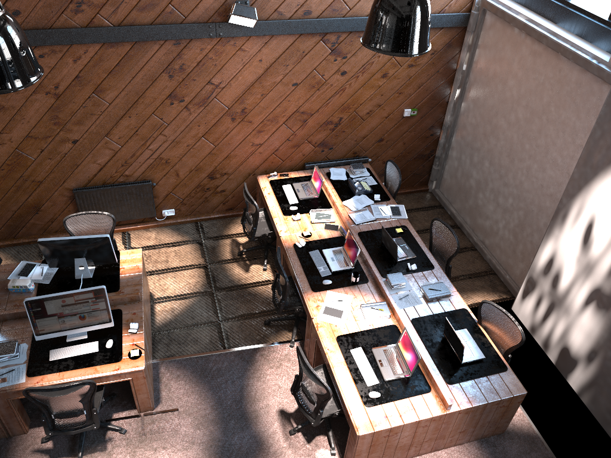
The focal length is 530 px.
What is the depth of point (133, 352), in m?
5.12
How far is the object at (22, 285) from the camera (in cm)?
567.0
